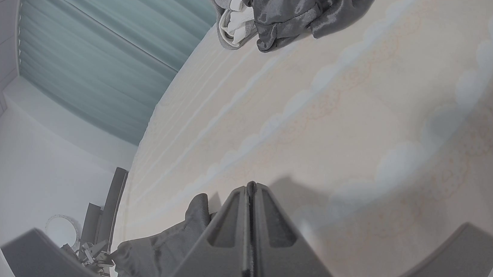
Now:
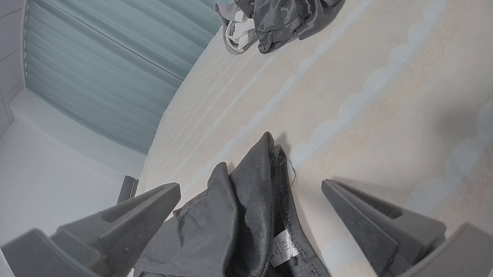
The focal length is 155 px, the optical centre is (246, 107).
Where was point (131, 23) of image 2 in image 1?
[126, 11]
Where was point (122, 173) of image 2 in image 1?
[114, 164]
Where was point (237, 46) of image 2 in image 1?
[232, 39]
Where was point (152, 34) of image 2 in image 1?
[148, 23]
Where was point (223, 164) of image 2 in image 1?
[204, 196]
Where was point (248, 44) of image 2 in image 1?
[244, 39]
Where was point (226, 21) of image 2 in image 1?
[221, 10]
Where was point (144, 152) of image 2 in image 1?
[135, 144]
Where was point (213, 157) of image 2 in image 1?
[193, 180]
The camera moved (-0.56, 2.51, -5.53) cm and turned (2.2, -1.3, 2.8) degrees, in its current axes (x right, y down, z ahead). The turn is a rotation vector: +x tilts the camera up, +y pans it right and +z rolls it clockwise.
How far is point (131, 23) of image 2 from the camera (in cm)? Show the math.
Same point in image 1: (126, 11)
Lens distortion: too large to triangulate
Depth by eye ≈ 119.5 cm
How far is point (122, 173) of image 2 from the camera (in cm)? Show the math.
Same point in image 1: (114, 164)
Lens distortion: too large to triangulate
Depth by eye ≈ 185.2 cm
